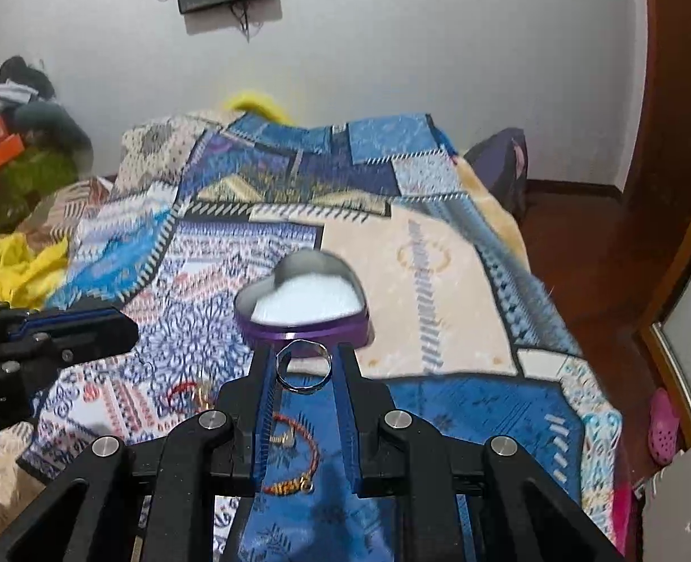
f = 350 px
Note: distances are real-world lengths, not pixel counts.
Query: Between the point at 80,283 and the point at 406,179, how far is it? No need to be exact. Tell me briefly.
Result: Roughly 57 centimetres in a straight line.
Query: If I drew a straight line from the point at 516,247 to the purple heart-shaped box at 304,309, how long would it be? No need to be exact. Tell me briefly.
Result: roughly 40 centimetres
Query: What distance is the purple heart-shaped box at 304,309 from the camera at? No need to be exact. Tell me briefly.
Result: Its depth is about 26 centimetres.
